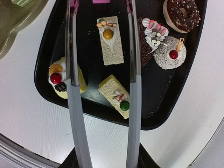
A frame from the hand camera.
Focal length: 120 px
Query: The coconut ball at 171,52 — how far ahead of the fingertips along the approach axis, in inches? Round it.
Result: That'd be 4in.
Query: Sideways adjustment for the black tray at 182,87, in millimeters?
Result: Around 125mm to the right.
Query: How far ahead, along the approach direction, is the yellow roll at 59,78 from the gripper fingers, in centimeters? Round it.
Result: Something like 7cm.
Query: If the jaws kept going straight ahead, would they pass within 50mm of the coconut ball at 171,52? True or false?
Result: false
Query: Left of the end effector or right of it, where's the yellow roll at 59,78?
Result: Left!
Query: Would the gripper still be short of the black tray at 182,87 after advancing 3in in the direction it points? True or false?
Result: true
